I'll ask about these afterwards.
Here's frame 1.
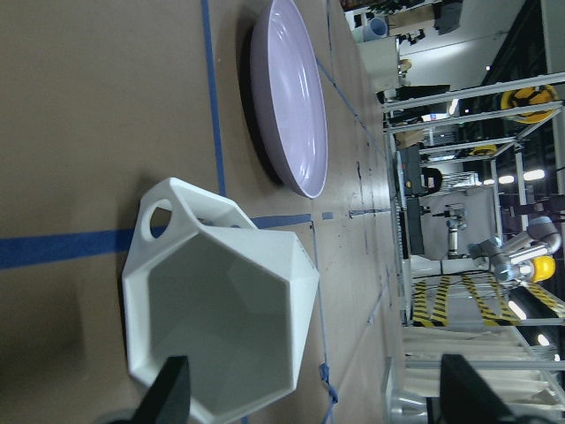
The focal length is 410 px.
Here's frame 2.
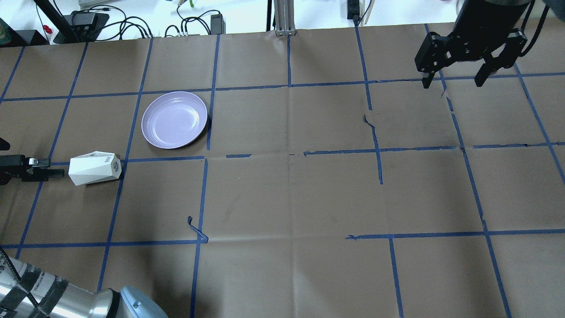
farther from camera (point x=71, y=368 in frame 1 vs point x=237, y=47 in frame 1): Point x=237, y=47 in frame 1.
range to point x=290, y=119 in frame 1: 439 millimeters.
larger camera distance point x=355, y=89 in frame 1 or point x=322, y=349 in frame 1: Point x=355, y=89 in frame 1.
